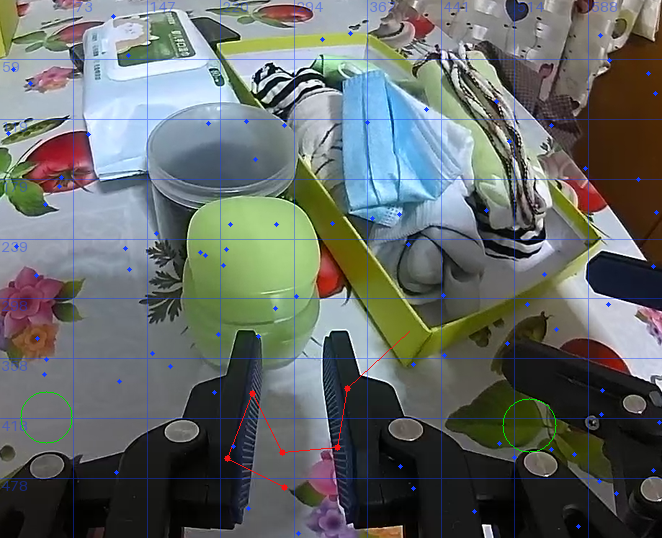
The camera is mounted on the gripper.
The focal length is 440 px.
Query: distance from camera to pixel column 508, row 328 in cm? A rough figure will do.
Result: 23
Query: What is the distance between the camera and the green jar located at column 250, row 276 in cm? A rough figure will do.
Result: 15
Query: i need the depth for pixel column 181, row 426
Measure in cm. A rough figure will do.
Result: 8
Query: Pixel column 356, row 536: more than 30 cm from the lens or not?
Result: no
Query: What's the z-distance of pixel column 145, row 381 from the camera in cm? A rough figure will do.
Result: 17
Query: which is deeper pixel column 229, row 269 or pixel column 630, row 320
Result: pixel column 630, row 320
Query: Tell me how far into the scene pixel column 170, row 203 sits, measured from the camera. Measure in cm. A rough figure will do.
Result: 18
